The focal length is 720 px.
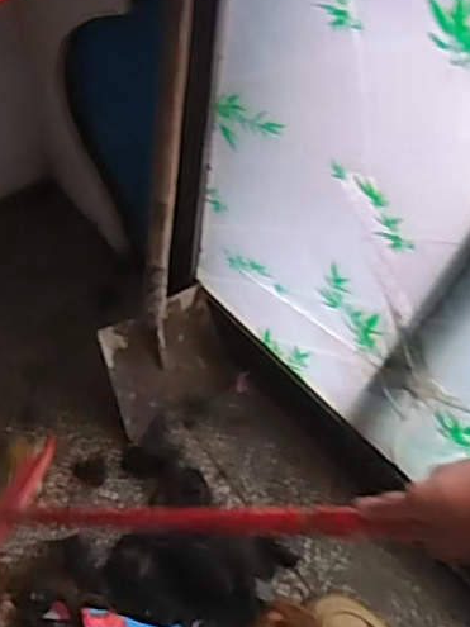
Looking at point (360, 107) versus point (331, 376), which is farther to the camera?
point (331, 376)

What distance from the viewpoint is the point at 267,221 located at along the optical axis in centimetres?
95.9

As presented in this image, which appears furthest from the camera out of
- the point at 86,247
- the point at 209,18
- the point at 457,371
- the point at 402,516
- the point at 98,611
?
the point at 86,247

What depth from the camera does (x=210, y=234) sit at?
1094 millimetres

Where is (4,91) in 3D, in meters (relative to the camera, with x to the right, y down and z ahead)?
(-0.366, -0.353, 1.083)

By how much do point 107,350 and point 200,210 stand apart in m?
0.264

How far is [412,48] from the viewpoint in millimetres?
619

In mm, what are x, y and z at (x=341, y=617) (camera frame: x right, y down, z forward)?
(140, 413, 1078)

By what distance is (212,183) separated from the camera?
0.999 m

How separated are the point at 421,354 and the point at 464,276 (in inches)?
6.54

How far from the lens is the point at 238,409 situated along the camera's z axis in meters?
1.240

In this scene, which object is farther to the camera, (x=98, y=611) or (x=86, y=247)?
(x=86, y=247)

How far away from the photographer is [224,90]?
2.749 ft

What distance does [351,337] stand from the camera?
99.8 cm

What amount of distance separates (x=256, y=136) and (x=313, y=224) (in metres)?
0.128

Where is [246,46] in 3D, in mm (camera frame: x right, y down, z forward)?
(13, -291, 766)

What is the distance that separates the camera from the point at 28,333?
1.262m

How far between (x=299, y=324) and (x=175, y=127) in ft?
1.260

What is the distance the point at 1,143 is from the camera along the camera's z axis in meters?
1.196

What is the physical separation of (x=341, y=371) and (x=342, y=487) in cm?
24.1

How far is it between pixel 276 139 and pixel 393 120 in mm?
178

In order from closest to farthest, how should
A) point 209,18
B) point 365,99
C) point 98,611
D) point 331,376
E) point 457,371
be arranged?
1. point 365,99
2. point 209,18
3. point 457,371
4. point 98,611
5. point 331,376

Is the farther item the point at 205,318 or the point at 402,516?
the point at 205,318
